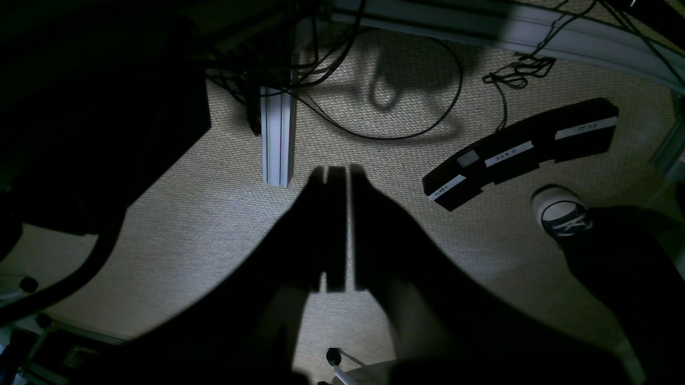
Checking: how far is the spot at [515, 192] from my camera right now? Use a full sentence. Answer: The camera sees the spot at [515, 192] at a depth of 72.9 cm.
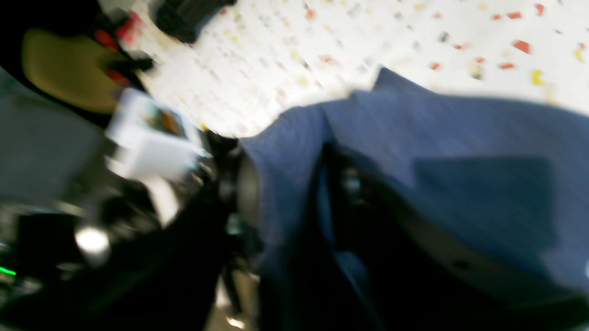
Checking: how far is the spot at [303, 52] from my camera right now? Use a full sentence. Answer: The camera sees the spot at [303, 52] at a depth of 28.1 cm.
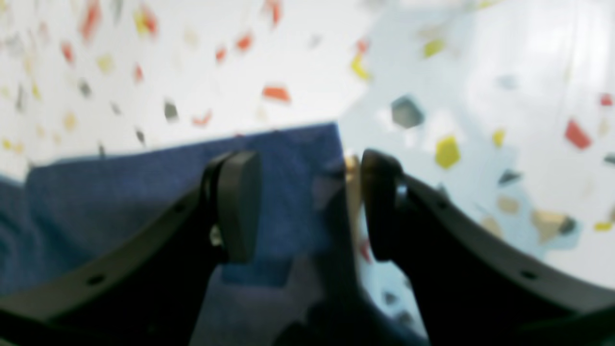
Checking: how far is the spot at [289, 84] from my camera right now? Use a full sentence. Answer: The camera sees the spot at [289, 84] at a depth of 12.0 cm.
